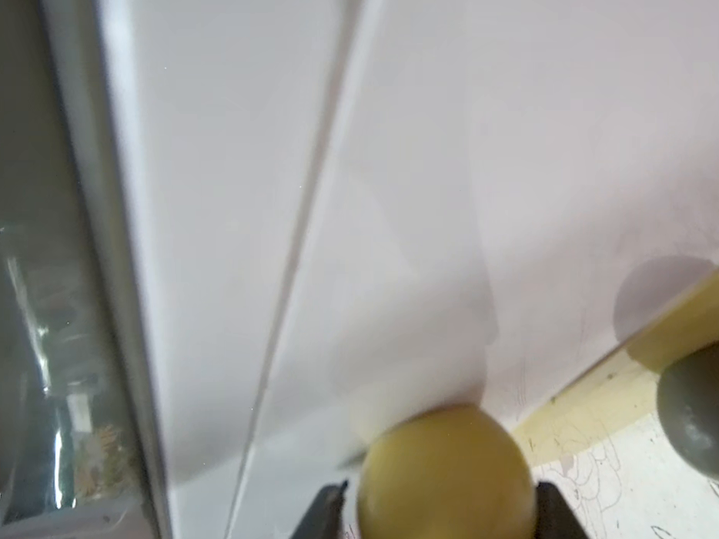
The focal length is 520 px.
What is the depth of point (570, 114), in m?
0.04
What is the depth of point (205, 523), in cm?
10.2
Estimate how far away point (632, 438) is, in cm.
18.7
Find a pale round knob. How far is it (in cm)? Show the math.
Pixel: (444, 502)
Edge pixels: (358, 524), (534, 501)
Span in the image = sqrt((534 - 358)**2 + (524 - 501)**2) = 177 px
Actual span ~ 3.0 cm
Depth = focal length * actual span / span in the image = 520 * 3.0 / 177 = 8.8 cm
